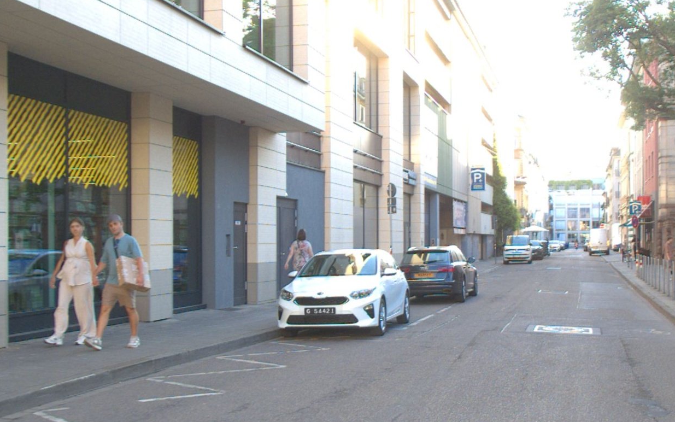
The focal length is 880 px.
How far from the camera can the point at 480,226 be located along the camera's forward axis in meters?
65.5

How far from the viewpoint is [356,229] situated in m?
28.6

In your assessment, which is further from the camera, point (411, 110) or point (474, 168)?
point (474, 168)

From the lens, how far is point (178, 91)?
1552 cm

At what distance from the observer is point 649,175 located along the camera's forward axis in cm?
5718

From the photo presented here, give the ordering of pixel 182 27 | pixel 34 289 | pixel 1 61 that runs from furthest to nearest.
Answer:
pixel 34 289 > pixel 182 27 > pixel 1 61

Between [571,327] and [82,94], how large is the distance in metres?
9.14

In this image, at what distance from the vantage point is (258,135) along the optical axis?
20.4 m

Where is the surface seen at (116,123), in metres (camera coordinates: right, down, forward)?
(-3.80, -1.43, 15.33)

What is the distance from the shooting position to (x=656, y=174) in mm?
51718

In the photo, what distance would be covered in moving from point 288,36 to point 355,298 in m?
7.86

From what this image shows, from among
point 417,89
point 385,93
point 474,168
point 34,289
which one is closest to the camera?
point 34,289

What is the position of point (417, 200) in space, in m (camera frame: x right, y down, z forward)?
(3.68, -0.45, 40.55)

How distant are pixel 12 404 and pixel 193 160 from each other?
10.4 metres

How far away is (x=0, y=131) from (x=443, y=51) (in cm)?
4005

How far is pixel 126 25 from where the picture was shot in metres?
12.0

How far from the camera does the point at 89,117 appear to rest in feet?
47.2

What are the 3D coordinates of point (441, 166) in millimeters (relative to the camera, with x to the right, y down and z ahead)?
(5674, -2321, 48117)

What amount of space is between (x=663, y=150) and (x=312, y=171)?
31.6m

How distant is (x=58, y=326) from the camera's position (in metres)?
13.3

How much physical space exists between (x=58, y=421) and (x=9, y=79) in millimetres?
5596

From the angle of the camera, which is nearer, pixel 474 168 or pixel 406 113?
pixel 406 113

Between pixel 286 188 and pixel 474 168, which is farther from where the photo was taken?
pixel 474 168
